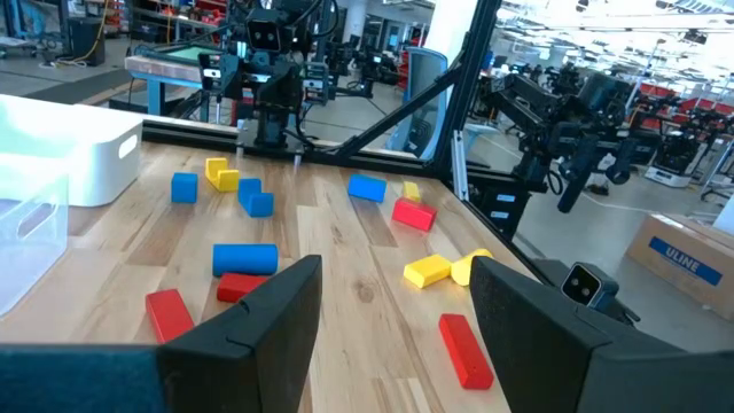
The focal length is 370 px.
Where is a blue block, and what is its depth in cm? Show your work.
Pixel: (368, 187)
Edge pixels: (348, 183), (384, 191)
Span in the image = √((384 − 348)² + (191 − 183)²) = 37 px
Actual span ≈ 6.3 cm
Depth = focal length × actual span / span in the image = 370 × 6.3 / 37 = 63.0 cm
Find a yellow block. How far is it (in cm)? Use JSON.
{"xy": [429, 270], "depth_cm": 43.7}
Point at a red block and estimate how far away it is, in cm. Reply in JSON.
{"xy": [475, 374], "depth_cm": 30.4}
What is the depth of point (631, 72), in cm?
365.5
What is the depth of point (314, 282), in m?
0.090
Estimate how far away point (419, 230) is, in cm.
56.6
